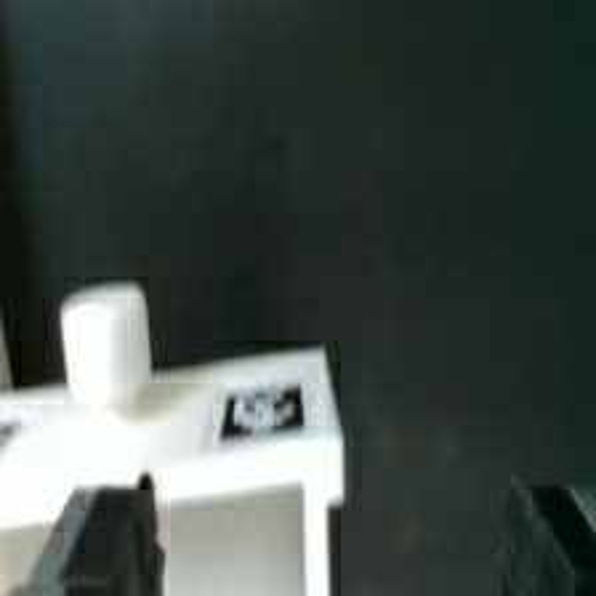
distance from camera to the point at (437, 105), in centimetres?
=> 17.0cm.
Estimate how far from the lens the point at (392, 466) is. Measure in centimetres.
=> 19.0cm.
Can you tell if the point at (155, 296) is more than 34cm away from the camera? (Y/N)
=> N.
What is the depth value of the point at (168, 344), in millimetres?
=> 177mm.
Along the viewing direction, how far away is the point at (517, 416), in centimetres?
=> 19.0cm.
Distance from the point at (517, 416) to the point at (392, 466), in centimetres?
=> 5.8cm.
